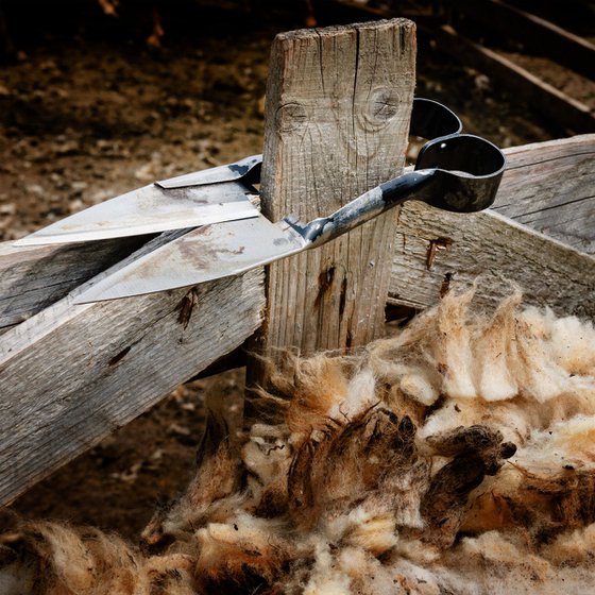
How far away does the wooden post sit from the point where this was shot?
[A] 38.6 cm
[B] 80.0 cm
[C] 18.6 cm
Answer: B
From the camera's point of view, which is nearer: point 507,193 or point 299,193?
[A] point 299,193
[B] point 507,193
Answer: A
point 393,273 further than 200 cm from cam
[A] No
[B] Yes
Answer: A
